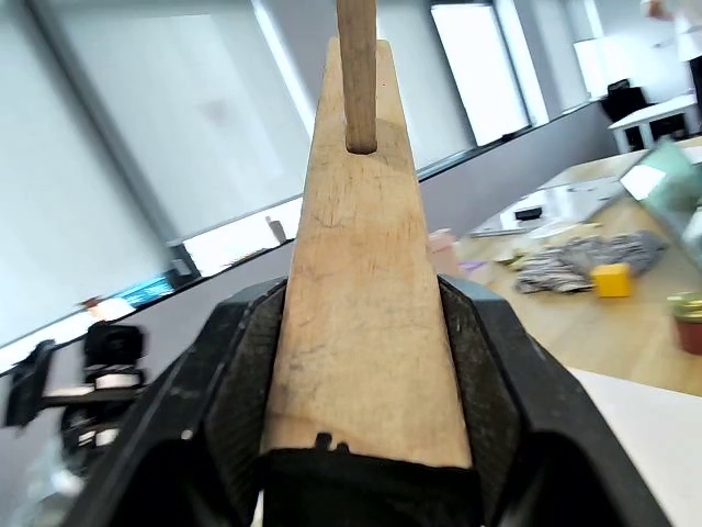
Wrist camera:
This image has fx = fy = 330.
Query: how far is it the point at (341, 486) to the raised leg @ (366, 253)
(A) 0.9 inches
(B) 1.4 inches
(C) 2.2 inches
Result: (C) 2.2 inches
Query: please estimate depth for the raised leg @ (366, 253)
(A) 3.7 inches
(B) 7.0 inches
(C) 1.9 inches
Result: (A) 3.7 inches
Query: the point at (97, 480) or the point at (274, 367) nearer to camera
(A) the point at (97, 480)
(B) the point at (274, 367)
Result: (A) the point at (97, 480)
Query: Which of the point at (332, 222) and the point at (420, 325) is the camera farther from?
(A) the point at (420, 325)
(B) the point at (332, 222)
Result: (B) the point at (332, 222)
Query: Please report the distance between the lens and the point at (341, 486).
(A) 0.5 inches
(B) 2.4 inches
(C) 1.1 inches
Result: (B) 2.4 inches
Query: What distance is the point at (336, 239) from the camera at?
(A) 1.9 inches
(B) 7.6 inches
(C) 3.8 inches
Result: (C) 3.8 inches
Query: Can you tell how far the point at (426, 323) is from the camera?
(A) 6.6 inches
(B) 4.5 inches
(C) 3.1 inches
Result: (C) 3.1 inches
